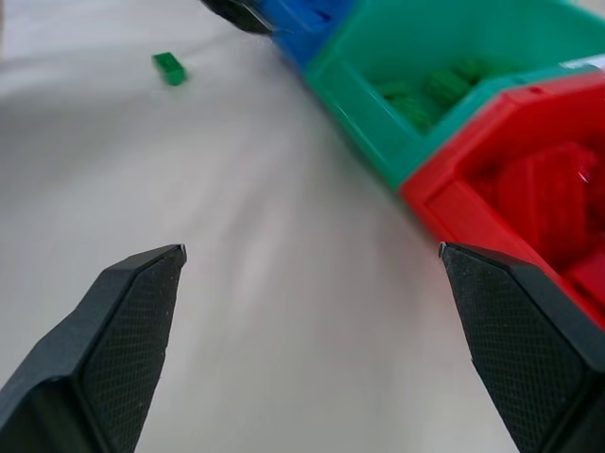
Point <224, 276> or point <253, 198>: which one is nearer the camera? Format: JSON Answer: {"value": "point <224, 276>"}
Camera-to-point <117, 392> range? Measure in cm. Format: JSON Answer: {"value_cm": 6.3}
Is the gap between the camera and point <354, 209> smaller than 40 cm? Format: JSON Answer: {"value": true}
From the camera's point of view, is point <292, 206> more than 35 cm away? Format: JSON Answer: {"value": false}
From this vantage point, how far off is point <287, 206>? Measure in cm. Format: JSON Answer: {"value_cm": 22.6}
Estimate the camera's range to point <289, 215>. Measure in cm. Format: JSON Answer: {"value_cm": 22.2}
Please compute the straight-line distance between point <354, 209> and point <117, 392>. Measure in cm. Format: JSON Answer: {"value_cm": 18.1}
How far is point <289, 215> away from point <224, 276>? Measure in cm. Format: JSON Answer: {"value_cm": 5.4}
